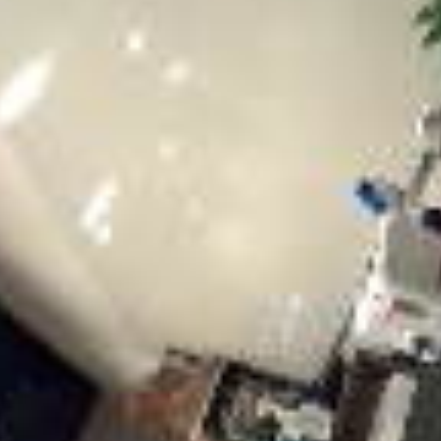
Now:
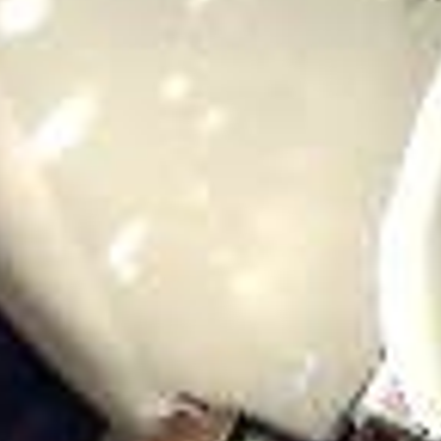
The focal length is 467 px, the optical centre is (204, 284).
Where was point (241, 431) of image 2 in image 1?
[231, 379]
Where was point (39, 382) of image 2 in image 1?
[27, 354]
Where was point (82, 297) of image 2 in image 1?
[58, 259]
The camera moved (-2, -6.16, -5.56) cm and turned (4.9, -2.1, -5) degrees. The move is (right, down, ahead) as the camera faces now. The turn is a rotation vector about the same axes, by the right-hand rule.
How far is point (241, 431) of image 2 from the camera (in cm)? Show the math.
Same point in image 1: (231, 379)
Lens distortion: too large to triangulate
Depth by eye ≈ 258.6 cm
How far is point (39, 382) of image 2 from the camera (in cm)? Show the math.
Same point in image 1: (27, 354)
Lens distortion: too large to triangulate
Depth by eye ≈ 459.5 cm
